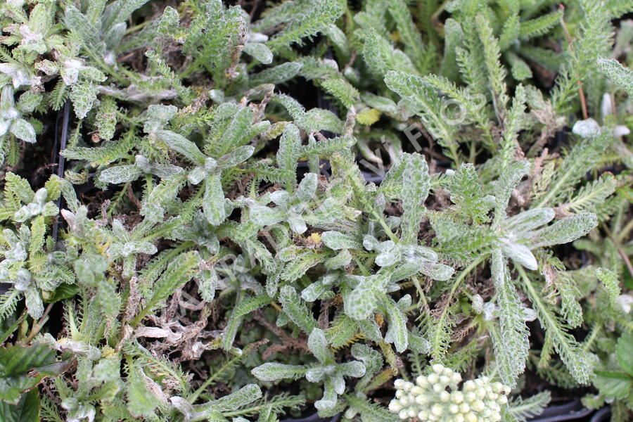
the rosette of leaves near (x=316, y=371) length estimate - 44 millimeters
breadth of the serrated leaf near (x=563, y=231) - 10 millimeters
